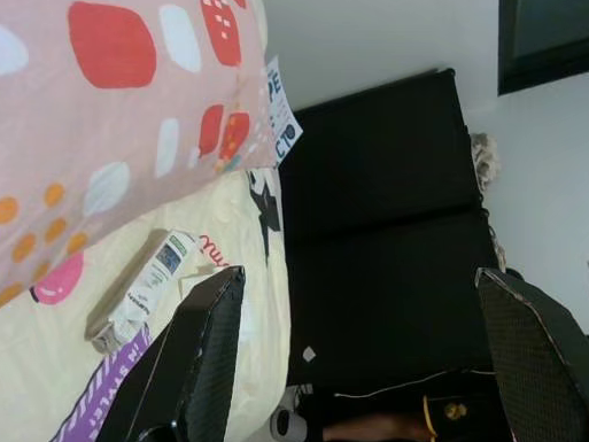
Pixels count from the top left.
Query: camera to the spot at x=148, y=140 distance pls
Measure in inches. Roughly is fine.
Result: about 11 in
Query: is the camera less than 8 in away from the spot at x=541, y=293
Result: yes
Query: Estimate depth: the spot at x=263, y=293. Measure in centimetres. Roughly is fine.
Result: about 70 cm
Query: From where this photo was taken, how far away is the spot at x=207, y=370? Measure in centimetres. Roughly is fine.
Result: about 8 cm
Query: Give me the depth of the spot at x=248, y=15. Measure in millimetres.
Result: about 444 mm
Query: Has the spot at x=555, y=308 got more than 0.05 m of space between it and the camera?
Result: yes
